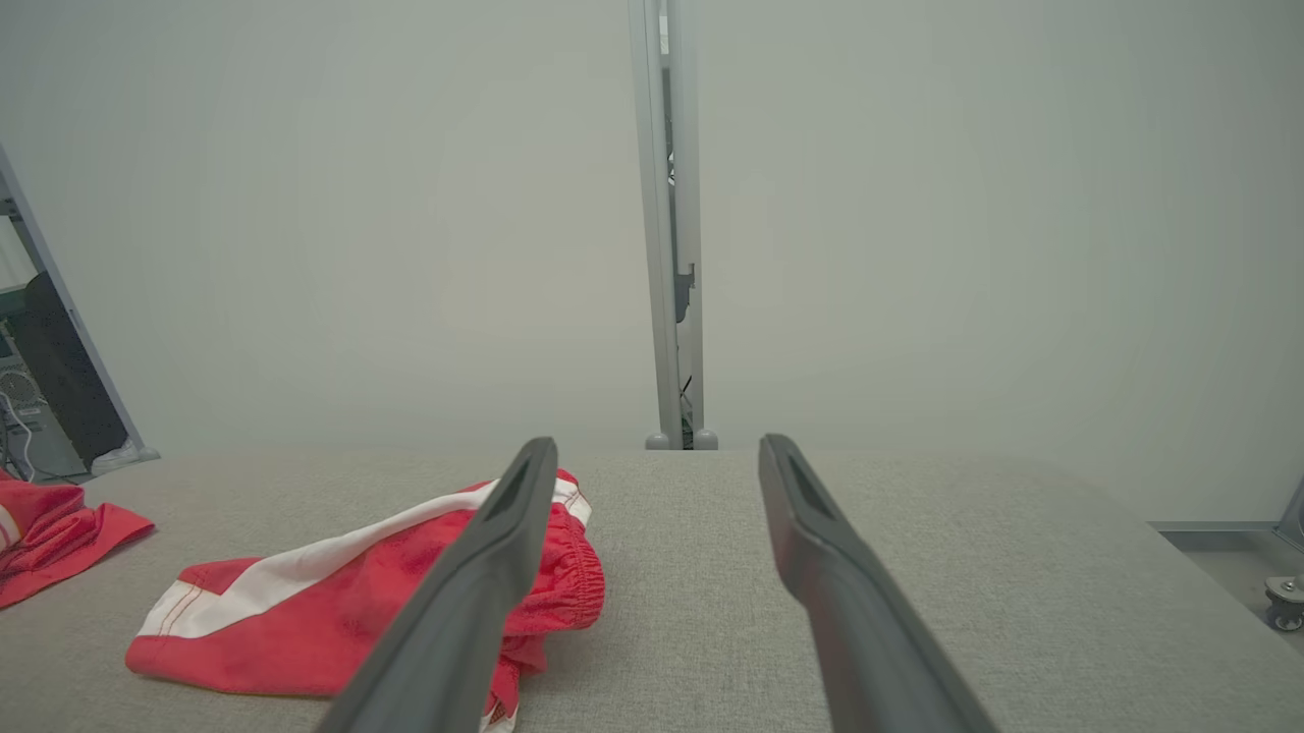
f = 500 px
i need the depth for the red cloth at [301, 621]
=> 28.2 centimeters
